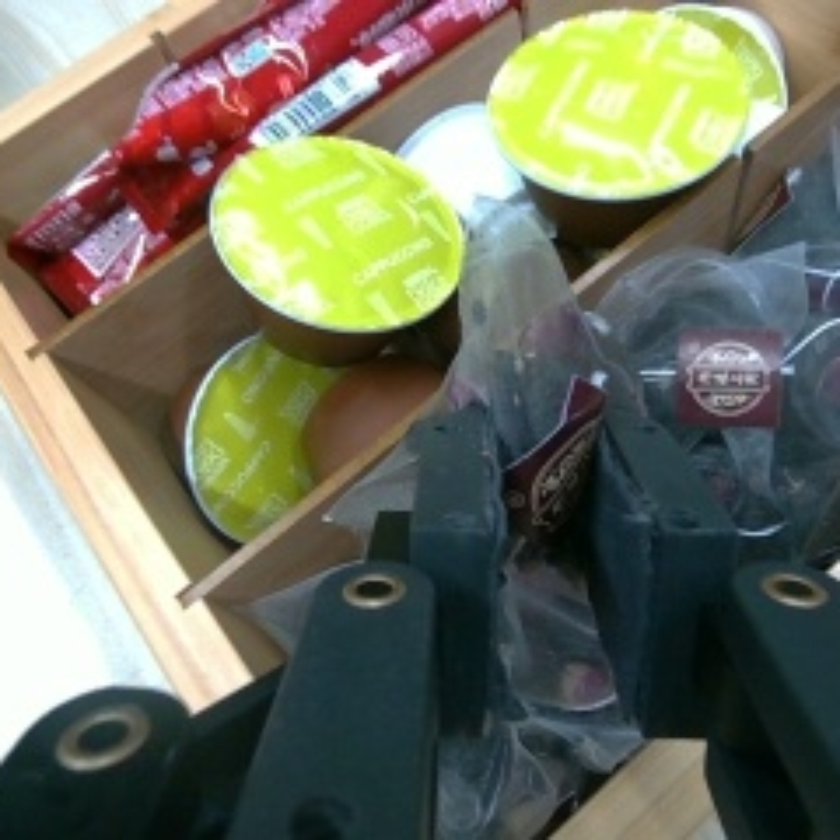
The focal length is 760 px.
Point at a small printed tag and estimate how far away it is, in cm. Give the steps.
Location: (726, 393)
Edge pixels: (729, 330), (729, 425)
Size in the image = 425 − 330 = 95 px
Real size ≈ 1.9 cm
Depth = focal length × real size / size in the image = 760 × 1.9 / 95 = 15.2 cm
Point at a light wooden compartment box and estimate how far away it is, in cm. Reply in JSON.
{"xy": [92, 372], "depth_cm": 17.3}
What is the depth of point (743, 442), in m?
0.15
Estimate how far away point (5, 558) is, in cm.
22.6
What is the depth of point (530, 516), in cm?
9.6
